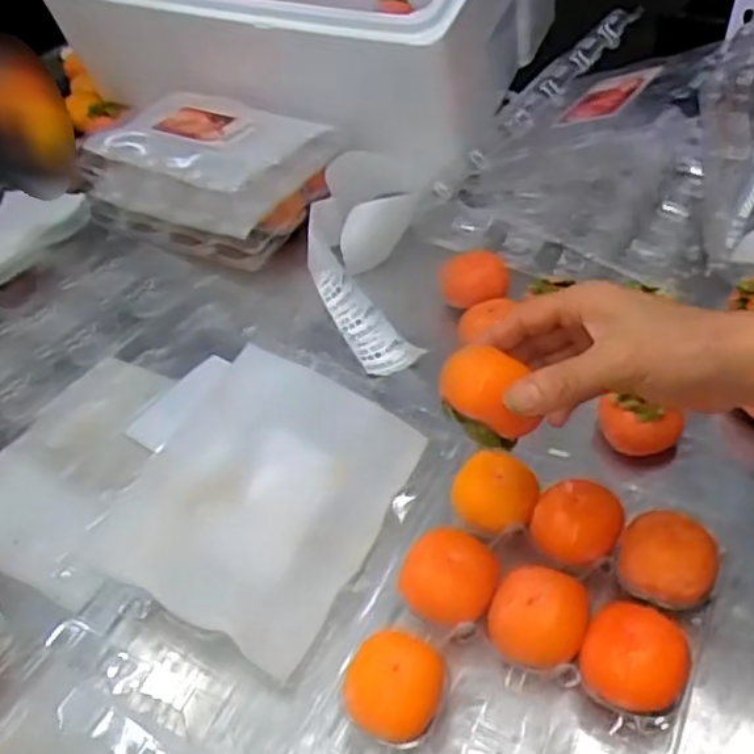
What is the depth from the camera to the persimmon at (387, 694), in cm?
42.2
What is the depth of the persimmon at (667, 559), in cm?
46.2
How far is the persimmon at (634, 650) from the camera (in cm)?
42.1
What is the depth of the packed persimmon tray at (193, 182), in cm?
73.5
